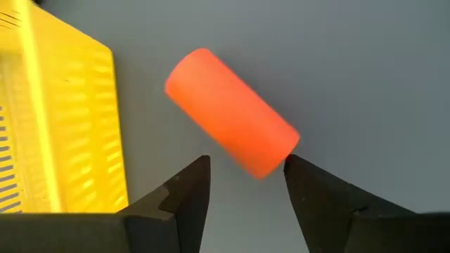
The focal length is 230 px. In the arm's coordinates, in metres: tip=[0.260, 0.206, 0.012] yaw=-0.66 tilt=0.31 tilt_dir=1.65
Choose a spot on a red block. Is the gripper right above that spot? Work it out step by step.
Red block: pixel (230, 112)
Where the gripper would land: (247, 168)
Offset right in the image ≈ -0.006 m
Offset up in the image ≈ 0.028 m
Image right, in the arm's axes = (cos(yaw), sin(yaw)) = (cos(-0.66), sin(-0.66)) = (0.790, -0.613)
Image up, in the arm's axes = (-sin(yaw), cos(yaw)) = (0.613, 0.790)
Move = offset right * image right + offset up * image up = -0.006 * (0.790, -0.613) + 0.028 * (0.613, 0.790) = (0.012, 0.026) m
New position = tip + move = (0.260, 0.206) + (0.012, 0.026) = (0.272, 0.232) m
Distance to move = sqrt(0.012^2 + 0.026^2) = 0.029 m
Lined up (within 0.02 m)? 0.029 >= 0.02, so no
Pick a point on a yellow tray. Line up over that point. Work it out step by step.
Yellow tray: pixel (60, 126)
Where the gripper would land: (247, 168)
Offset right in the image ≈ -0.081 m
Offset up in the image ≈ 0.022 m
Image right, in the arm's axes = (cos(yaw), sin(yaw)) = (cos(-0.66), sin(-0.66)) = (0.790, -0.613)
Image up, in the arm's axes = (-sin(yaw), cos(yaw)) = (0.613, 0.790)
Move = offset right * image right + offset up * image up = -0.081 * (0.790, -0.613) + 0.022 * (0.613, 0.790) = (-0.051, 0.067) m
New position = tip + move = (0.260, 0.206) + (-0.051, 0.067) = (0.209, 0.273) m
Distance to move = sqrt((-0.051)^2 + 0.067^2) = 0.084 m
Lined up before the move (within 0.02 m)? 0.084 >= 0.02, so no
